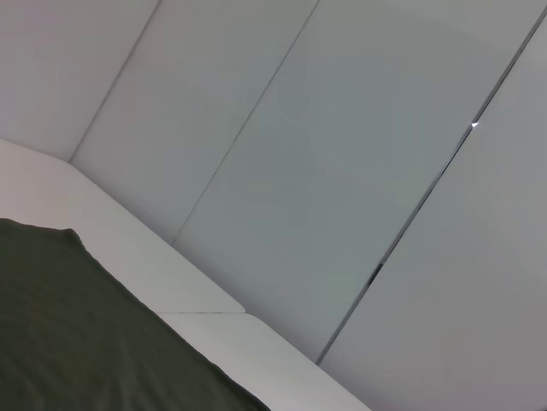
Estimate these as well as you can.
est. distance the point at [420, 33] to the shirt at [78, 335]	76.4 cm
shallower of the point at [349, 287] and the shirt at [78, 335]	the shirt at [78, 335]
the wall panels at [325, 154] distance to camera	97.4 cm
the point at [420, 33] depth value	94.0 cm
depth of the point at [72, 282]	61.8 cm
